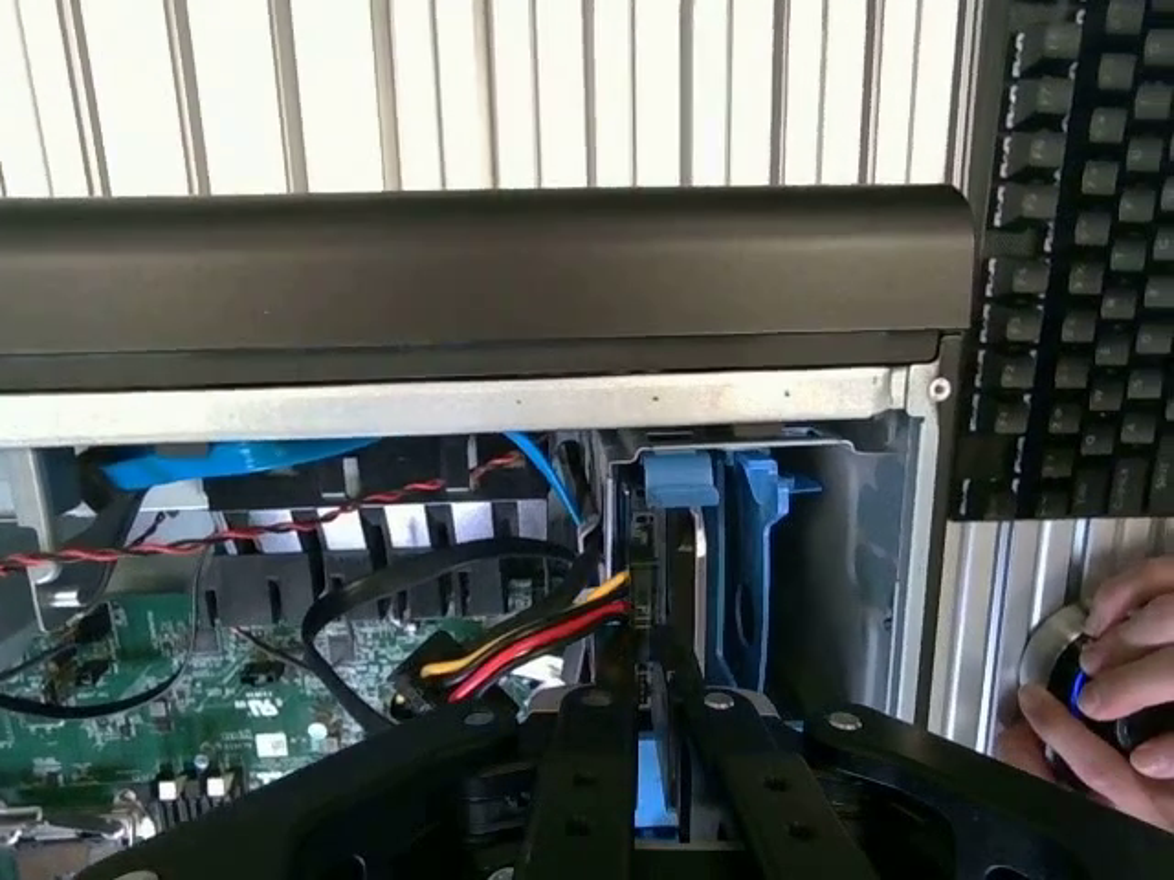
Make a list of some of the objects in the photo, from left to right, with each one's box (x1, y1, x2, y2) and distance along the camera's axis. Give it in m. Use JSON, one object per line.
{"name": "green circuit board", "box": [0, 594, 481, 808], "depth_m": 0.326}
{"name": "blue plastic drive bracket", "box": [717, 451, 818, 689], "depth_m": 0.193}
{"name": "black keyboard", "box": [954, 0, 1174, 519], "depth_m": 0.299}

